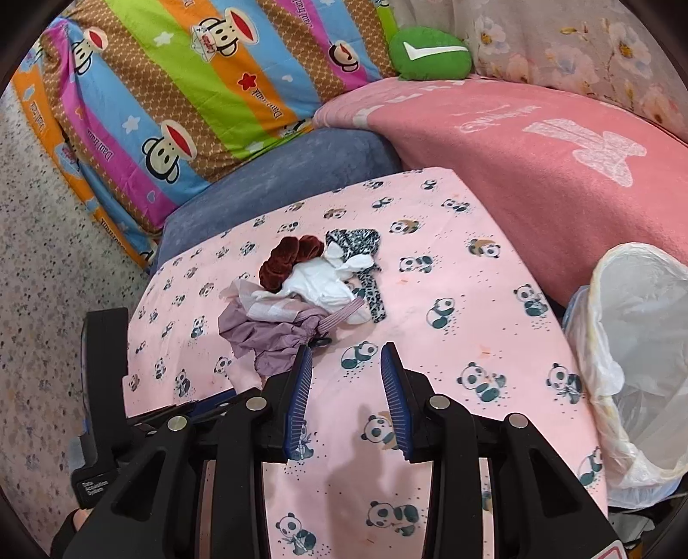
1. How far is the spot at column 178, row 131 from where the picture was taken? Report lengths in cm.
roughly 63 centimetres
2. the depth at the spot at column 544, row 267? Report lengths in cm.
roughly 34 centimetres
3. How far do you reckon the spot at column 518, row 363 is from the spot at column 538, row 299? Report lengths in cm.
roughly 7 centimetres
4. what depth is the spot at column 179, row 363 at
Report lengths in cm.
roughly 28 centimetres
